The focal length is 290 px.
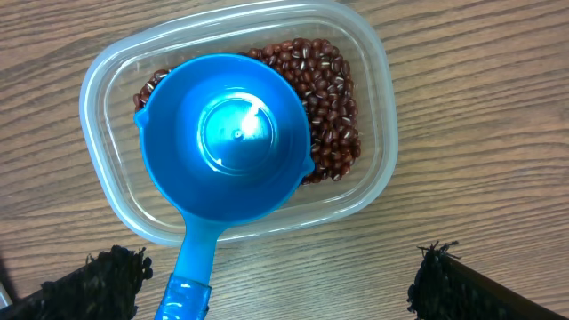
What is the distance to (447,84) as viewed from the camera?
215 millimetres

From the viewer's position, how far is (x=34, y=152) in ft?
0.73

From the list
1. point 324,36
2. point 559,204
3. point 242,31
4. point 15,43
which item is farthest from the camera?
point 559,204

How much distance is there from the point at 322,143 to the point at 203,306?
4.55 inches

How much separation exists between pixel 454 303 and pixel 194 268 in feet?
0.40

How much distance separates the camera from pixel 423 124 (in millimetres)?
221

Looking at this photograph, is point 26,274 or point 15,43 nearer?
point 15,43

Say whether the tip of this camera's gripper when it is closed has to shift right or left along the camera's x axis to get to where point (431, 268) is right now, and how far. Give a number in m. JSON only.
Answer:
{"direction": "right", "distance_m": 0.046}

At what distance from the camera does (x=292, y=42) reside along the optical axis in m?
0.17

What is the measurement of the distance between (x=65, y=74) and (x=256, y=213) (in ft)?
0.59

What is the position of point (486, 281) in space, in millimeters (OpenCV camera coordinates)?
(50, 30, 70)

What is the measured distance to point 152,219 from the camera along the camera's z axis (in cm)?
16.5

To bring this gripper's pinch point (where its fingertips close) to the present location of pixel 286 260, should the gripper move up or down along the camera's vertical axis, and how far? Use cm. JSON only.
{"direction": "down", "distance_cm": 5.3}

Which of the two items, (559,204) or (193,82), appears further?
(559,204)

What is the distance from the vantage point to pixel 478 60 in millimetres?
211

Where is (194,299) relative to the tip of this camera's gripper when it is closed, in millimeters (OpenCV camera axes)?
(-47, 41, 61)

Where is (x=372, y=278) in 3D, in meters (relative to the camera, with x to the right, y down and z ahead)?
(0.079, 0.105, 0.250)

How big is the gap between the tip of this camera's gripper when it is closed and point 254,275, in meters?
0.17

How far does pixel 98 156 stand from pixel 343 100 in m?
0.14

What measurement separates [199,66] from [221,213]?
0.253 feet

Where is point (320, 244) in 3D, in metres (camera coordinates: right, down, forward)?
(0.032, 0.073, 0.242)

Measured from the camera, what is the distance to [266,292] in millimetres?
252

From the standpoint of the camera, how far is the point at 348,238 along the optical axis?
24.1cm

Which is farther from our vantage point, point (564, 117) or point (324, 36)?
point (564, 117)

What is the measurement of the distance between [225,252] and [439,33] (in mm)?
237

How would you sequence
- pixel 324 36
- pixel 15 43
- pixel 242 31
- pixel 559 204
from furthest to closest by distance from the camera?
pixel 559 204
pixel 15 43
pixel 324 36
pixel 242 31

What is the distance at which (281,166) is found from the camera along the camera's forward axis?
0.17 meters
